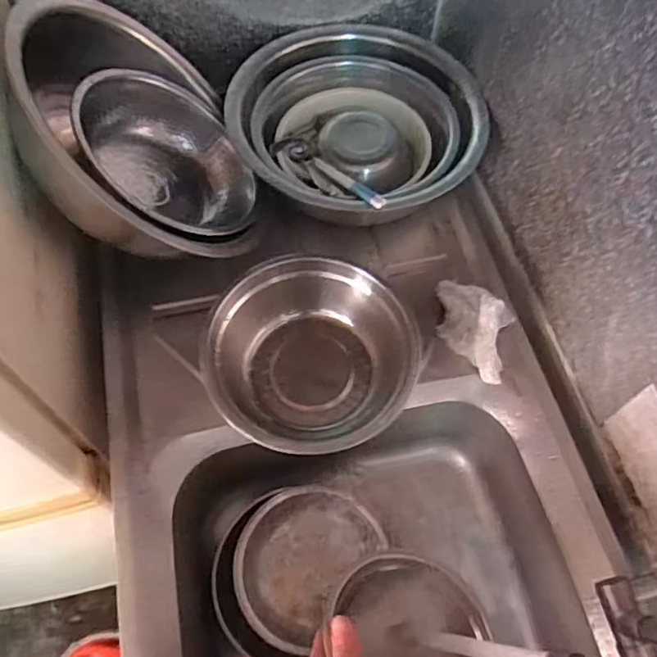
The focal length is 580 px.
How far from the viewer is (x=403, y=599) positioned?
1.835 ft

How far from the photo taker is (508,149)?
0.753 metres

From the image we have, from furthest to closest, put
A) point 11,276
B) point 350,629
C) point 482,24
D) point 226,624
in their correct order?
point 482,24, point 226,624, point 11,276, point 350,629

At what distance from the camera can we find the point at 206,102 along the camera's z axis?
0.784 m

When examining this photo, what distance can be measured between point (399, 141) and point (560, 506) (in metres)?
0.505

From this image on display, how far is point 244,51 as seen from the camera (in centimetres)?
85.5

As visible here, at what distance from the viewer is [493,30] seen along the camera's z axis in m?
0.737

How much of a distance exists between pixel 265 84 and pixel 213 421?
1.478 ft

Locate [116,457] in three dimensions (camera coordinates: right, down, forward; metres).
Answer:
(-0.231, 0.141, 0.635)

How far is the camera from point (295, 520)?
2.409 feet

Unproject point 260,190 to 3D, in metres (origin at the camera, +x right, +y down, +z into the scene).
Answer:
(-0.091, -0.185, 0.779)

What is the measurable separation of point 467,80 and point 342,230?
0.885 ft

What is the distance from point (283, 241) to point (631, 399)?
18.40 inches

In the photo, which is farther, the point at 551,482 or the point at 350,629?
the point at 551,482

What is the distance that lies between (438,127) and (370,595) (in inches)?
23.60

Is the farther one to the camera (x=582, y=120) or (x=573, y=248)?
(x=573, y=248)

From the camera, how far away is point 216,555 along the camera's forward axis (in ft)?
2.394

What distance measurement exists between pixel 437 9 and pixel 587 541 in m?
0.760

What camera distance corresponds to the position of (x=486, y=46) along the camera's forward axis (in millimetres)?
766

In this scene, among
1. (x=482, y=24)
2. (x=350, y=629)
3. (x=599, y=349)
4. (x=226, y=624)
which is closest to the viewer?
(x=350, y=629)

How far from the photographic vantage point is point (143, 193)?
0.778 m

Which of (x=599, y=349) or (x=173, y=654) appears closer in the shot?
(x=173, y=654)

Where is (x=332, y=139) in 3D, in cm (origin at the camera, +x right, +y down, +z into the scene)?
(0.5, -26.0, 80.3)
